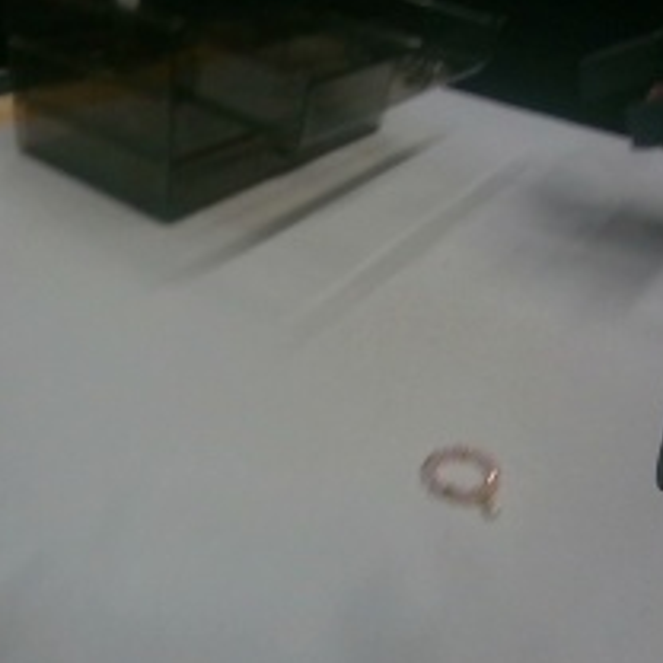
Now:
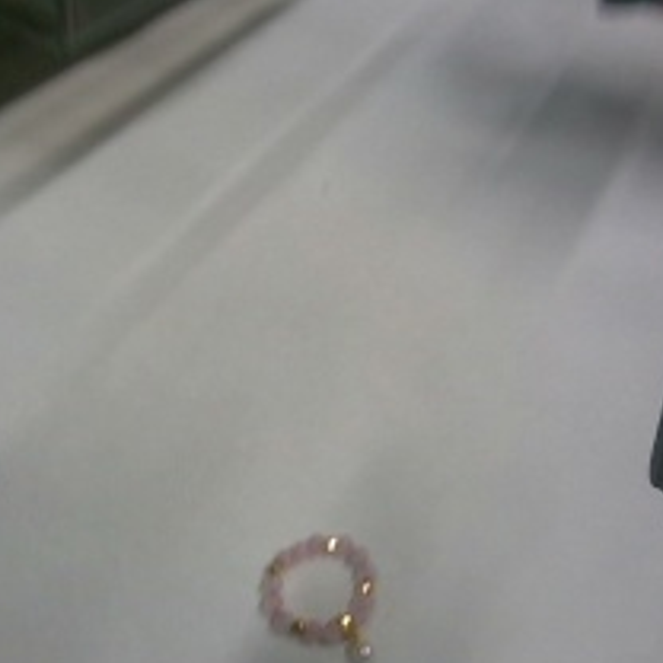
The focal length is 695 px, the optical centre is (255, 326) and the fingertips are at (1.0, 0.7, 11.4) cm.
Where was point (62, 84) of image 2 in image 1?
[255, 192]
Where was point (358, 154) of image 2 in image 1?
[469, 246]
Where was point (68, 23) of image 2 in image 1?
[303, 134]
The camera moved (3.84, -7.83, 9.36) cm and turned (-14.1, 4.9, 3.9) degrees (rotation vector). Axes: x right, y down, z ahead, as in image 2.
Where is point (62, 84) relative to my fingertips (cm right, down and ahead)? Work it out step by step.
In image 1: (255, 192)
Lens distortion: small
Corrected for the turn = (255, 192) rotated by (14.1, -4.9, -3.9) degrees = (177, 3)
Shift in x = 177 - 62 = 115 px
Pixels from centre = 177 - 255 = -78 px
Depth = (focal length * move right - pixels from centre * move ahead) / shift = (695 * 3.84 - (-78) * 9.36) / 115 = (2668.8 - (-730.08)) / 115 = 3398.88 / 115 = 29.6 cm
Right of the camera = (x - centre x) * depth / focal length = (62 - 255) * 29.6 / 695 = -8.2 cm
Down from the camera = (y - centre y) * depth / focal length = (84 - 326) * 29.6 / 695 = -10.3 cm
Offset = (right, down, depth) - fingertips = (-8.2, -10.3, 29.6) - (1.0, 0.7, 11.4) = (-9.2, -11.0, 18.2) cm
Between the fingers? no
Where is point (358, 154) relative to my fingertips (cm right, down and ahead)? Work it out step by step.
In image 1: (469, 246)
Lens distortion: small
Corrected for the turn = (469, 246) rotated by (14.1, -4.9, -3.9) degrees = (404, 55)
Shift in y = 55 - 154 = -99 px
Pixels from centre = 55 - 326 = -271 px
Depth = (focal length * move down - pixels from centre * move ahead) / shift = (695 * (-7.83) - (-271) * 9.36) / (-99) = (-5441.85 - (-2536.56)) / (-99) = -2905.29 / (-99) = 29.3 cm
Right of the camera = (x - centre x) * depth / focal length = (358 - 255) * 29.3 / 695 = 4.3 cm
Down from the camera = (y - centre y) * depth / focal length = (154 - 326) * 29.3 / 695 = -7.3 cm
Offset = (right, down, depth) - fingertips = (4.3, -7.3, 29.3) - (1.0, 0.7, 11.4) = (3.3, -8.0, 17.9) cm
Between the fingers? no
